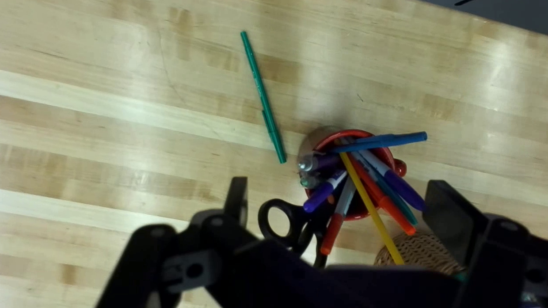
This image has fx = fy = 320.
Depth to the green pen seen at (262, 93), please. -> Measured from the camera, the green pen seen at (262, 93) is 36.8 cm away.
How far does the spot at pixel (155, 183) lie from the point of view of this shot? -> The camera is separated from the spot at pixel (155, 183) by 38.1 cm.
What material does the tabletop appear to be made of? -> The tabletop appears to be made of wood.
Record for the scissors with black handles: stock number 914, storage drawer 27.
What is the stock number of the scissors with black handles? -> The stock number of the scissors is 914.
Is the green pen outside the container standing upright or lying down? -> Lying down
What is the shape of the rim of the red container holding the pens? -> The rim of the container is round.
